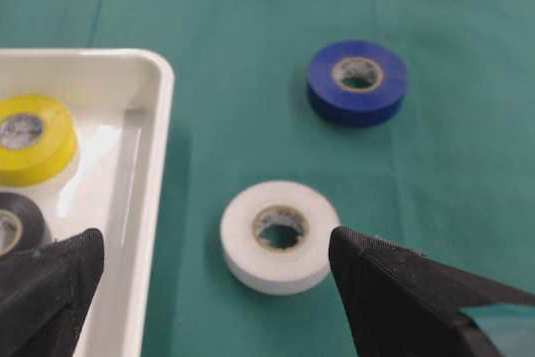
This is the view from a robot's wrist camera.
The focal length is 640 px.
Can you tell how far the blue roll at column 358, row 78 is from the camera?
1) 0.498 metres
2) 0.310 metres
1

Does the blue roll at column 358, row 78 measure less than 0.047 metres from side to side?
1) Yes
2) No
2

